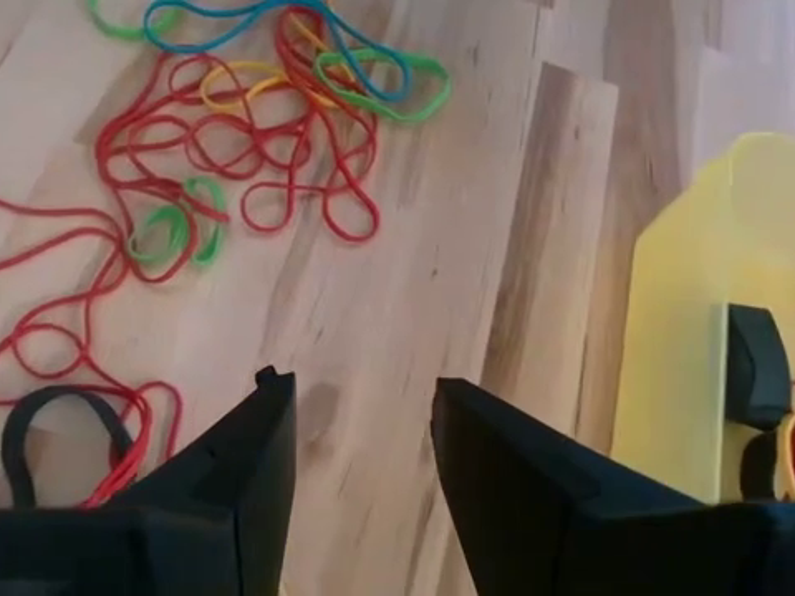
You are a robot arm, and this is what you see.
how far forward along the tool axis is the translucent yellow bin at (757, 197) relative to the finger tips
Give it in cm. 13.6
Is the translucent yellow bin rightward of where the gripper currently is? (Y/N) Y
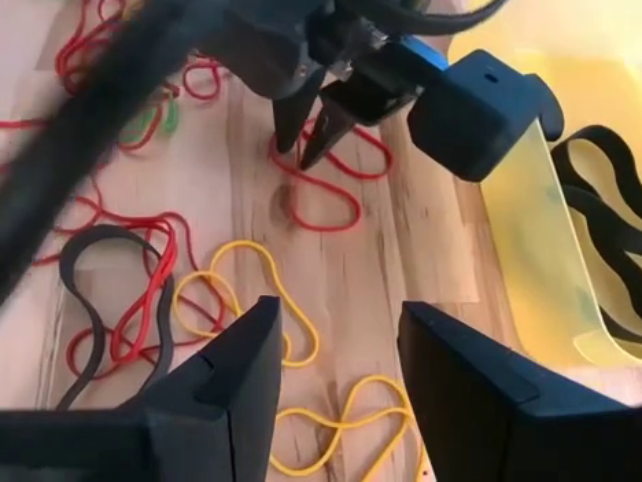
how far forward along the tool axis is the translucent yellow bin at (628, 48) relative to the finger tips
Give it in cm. 28.4
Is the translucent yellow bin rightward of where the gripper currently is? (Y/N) Y
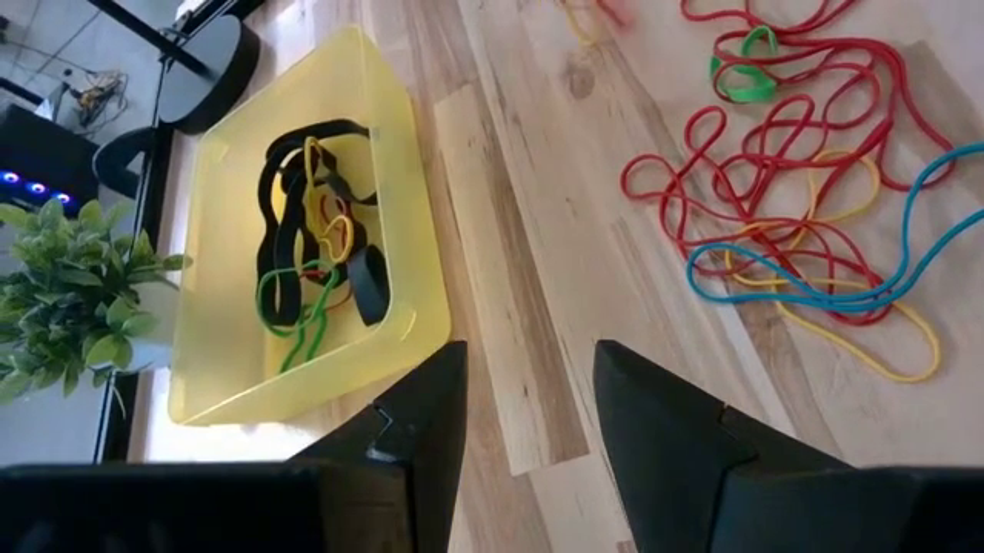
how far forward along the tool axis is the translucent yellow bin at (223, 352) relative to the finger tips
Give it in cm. 22.3
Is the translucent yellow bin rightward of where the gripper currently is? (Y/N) N
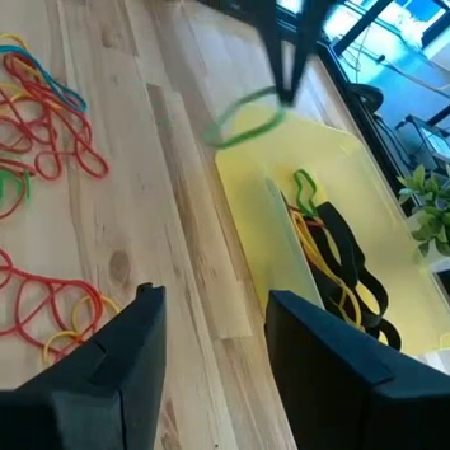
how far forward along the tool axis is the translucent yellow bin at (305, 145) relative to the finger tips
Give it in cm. 38.2
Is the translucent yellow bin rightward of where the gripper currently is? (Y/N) Y
